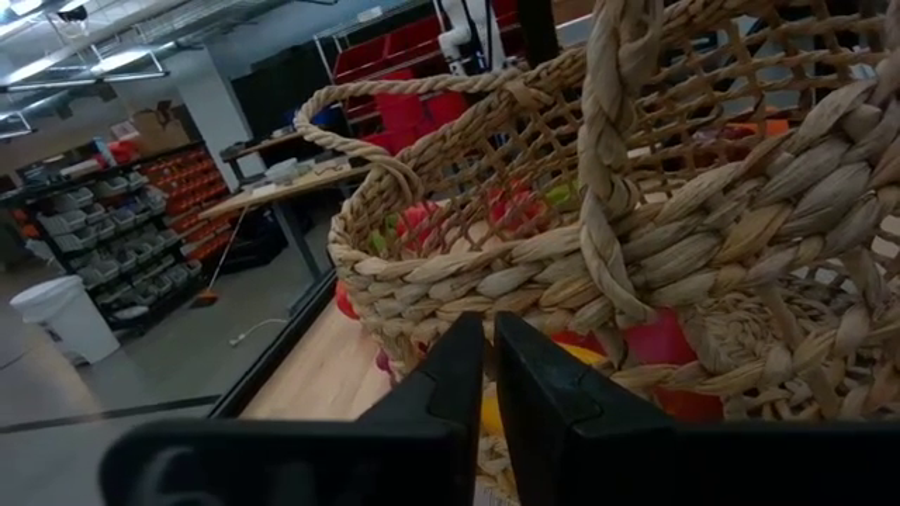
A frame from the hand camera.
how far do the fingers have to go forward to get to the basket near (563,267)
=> 8 millimetres.
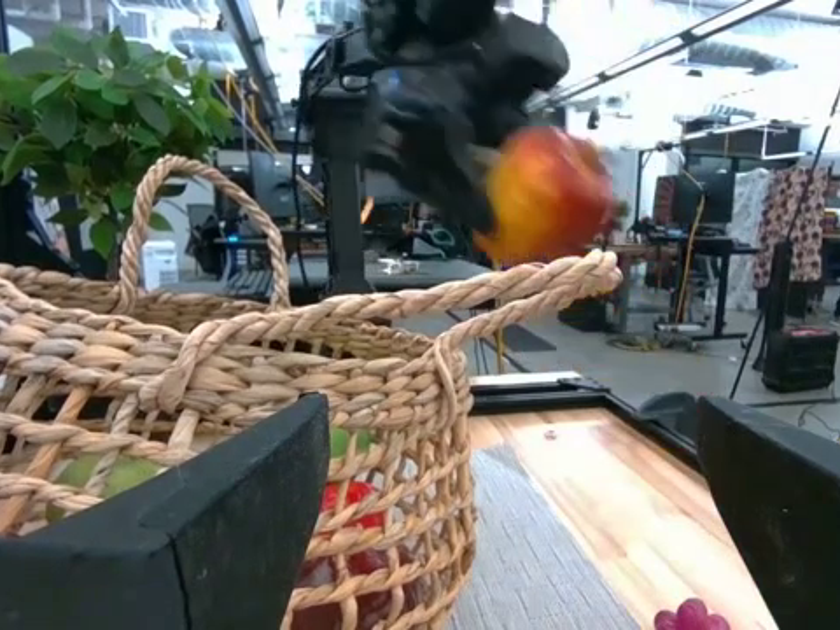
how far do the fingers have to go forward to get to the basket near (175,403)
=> 71 millimetres.
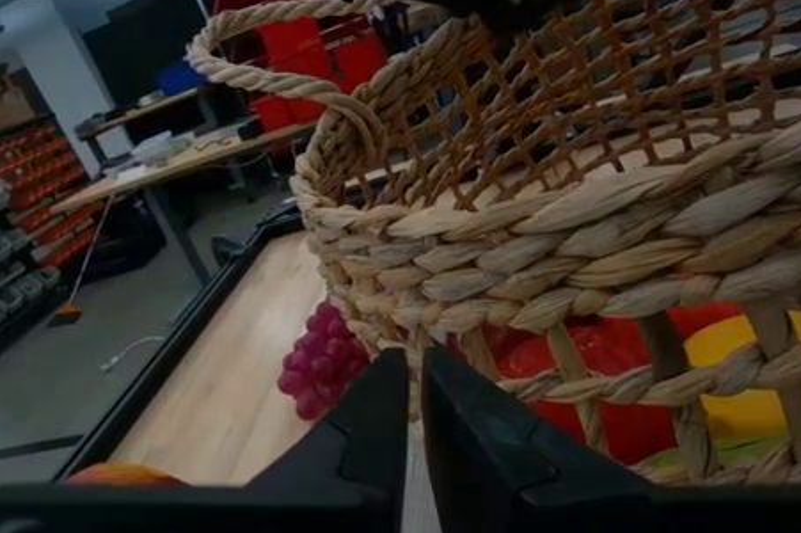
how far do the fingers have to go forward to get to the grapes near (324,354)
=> 271 millimetres.
